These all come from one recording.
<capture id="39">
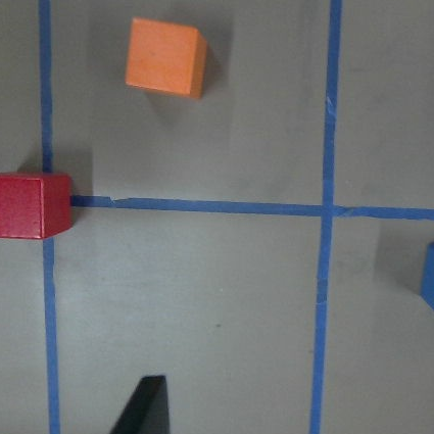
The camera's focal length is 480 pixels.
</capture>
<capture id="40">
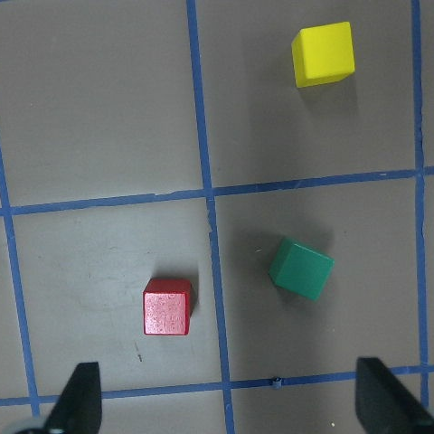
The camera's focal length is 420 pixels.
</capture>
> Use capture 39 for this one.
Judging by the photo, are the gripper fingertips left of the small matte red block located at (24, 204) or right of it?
Right.
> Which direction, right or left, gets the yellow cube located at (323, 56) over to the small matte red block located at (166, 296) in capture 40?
Left.
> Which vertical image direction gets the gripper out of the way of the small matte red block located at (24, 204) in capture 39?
Down.
